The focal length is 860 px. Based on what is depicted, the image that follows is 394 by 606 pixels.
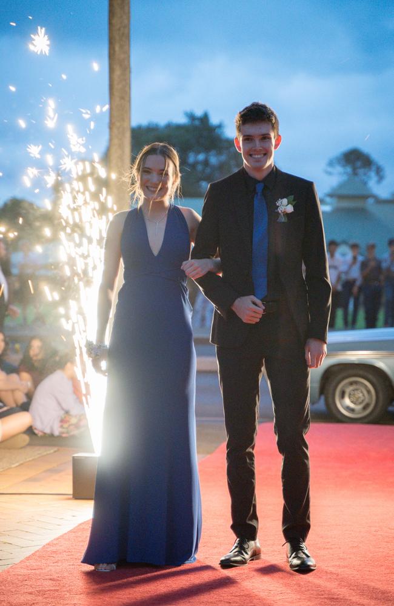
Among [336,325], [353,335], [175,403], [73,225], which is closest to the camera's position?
[175,403]

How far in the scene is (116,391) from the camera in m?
4.61

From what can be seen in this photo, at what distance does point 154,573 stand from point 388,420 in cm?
677

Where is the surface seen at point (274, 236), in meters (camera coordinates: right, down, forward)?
(0.39, -0.34, 4.35)

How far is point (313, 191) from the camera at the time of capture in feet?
14.3

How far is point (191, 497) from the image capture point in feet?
14.7

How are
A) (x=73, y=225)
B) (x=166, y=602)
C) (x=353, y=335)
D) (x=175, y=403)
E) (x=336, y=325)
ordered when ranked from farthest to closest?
1. (x=336, y=325)
2. (x=353, y=335)
3. (x=73, y=225)
4. (x=175, y=403)
5. (x=166, y=602)

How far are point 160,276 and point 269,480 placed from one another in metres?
2.83

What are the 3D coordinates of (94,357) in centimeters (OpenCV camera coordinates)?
(-55, 29, 465)

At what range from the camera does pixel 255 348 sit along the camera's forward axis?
436 centimetres

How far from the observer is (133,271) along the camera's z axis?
4.64 m

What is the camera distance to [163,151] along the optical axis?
4578 millimetres

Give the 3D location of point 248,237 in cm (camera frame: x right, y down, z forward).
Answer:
(26, -33, 439)

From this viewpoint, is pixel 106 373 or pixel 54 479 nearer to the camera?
pixel 106 373

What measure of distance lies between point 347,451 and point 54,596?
4826 millimetres

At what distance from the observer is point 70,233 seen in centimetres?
608

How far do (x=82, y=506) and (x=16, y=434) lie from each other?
288cm

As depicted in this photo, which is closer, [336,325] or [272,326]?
[272,326]

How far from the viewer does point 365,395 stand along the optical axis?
402 inches

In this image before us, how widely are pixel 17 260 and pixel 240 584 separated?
19372 mm

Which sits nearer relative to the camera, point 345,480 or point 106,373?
point 106,373

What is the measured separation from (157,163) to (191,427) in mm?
1416

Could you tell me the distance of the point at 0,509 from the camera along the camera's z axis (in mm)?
5973
